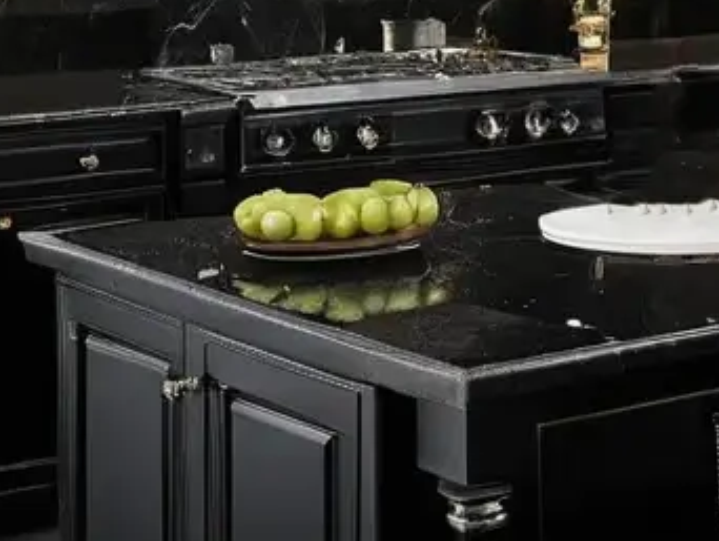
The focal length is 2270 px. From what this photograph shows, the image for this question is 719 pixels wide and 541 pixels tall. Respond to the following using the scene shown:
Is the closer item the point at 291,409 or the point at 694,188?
the point at 291,409

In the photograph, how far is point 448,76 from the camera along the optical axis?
6.26 metres

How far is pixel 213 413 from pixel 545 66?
3204mm

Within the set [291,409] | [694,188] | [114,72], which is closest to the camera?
[291,409]

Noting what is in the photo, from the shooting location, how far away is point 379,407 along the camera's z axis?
3.10 meters

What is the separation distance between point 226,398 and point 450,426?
56cm

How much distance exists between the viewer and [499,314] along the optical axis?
3.19 meters

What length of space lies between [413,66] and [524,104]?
0.35 meters

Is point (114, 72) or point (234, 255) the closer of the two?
point (234, 255)

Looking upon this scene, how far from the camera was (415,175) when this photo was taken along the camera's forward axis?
615cm

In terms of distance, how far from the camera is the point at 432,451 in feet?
10.0

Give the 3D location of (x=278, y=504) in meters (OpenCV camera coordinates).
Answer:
(-0.12, 0.34, 3.36)

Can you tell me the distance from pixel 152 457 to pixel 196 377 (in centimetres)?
22

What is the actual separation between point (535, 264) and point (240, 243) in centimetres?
50

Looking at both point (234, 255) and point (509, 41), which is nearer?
point (234, 255)

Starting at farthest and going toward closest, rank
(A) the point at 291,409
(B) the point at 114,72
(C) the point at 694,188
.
(B) the point at 114,72 → (C) the point at 694,188 → (A) the point at 291,409

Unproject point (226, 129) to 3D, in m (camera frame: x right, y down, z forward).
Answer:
(-0.34, -0.36, 5.88)

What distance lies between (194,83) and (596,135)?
119cm

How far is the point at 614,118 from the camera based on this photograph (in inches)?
261

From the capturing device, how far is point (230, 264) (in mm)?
3568

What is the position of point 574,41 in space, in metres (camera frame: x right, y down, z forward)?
(0.69, -0.73, 7.23)

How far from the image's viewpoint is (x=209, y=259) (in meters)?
3.61

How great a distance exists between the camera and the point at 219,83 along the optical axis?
6094 mm
